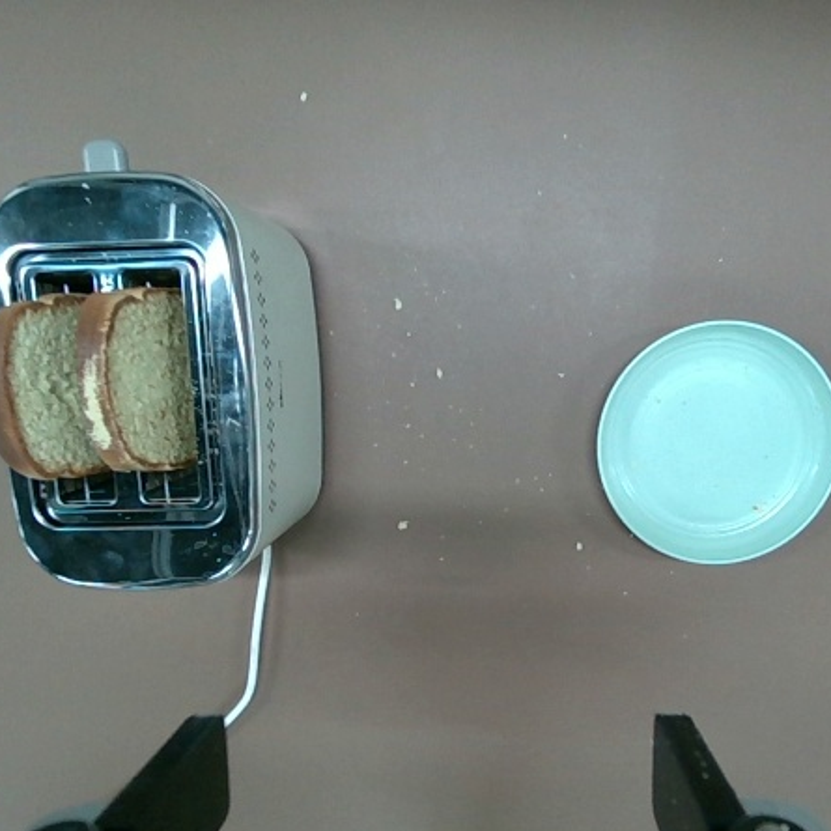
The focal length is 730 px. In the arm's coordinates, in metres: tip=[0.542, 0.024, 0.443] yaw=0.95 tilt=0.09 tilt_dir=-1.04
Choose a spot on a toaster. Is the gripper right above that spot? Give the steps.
Toaster: pixel (101, 228)
Spot straight below the gripper: (496, 437)
Error right in the picture ≈ -0.219 m
Error up in the picture ≈ 0.151 m
Picture right, in the arm's axes = (cos(yaw), sin(yaw)) = (cos(0.95), sin(0.95)) = (0.582, 0.813)
Picture up, in the arm's axes = (-sin(yaw), cos(yaw)) = (-0.813, 0.582)
Move = error right × picture right + error up × picture up = -0.219 × (0.582, 0.813) + 0.151 × (-0.813, 0.582) = (-0.250, -0.090) m
Goal = tip + move = (0.542, 0.024) + (-0.250, -0.090) = (0.292, -0.066) m
Length of the move = √((-0.250)² + (-0.090)²) = 0.266 m
Lined up (within 0.02 m)? 0.266 ≥ 0.02, so no
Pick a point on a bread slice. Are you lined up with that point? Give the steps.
Bread slice: pixel (135, 363)
Spot straight below the gripper: (496, 437)
Error right in the picture ≈ -0.195 m
Error up in the picture ≈ 0.075 m
Picture right, in the arm's axes = (cos(yaw), sin(yaw)) = (cos(0.95), sin(0.95)) = (0.582, 0.813)
Picture up, in the arm's axes = (-sin(yaw), cos(yaw)) = (-0.813, 0.582)
Move = error right × picture right + error up × picture up = -0.195 × (0.582, 0.813) + 0.075 × (-0.813, 0.582) = (-0.174, -0.115) m
Goal = tip + move = (0.542, 0.024) + (-0.174, -0.115) = (0.368, -0.091) m
Length of the move = √((-0.174)² + (-0.115)²) = 0.209 m
Lined up (within 0.02 m)? 0.209 ≥ 0.02, so no
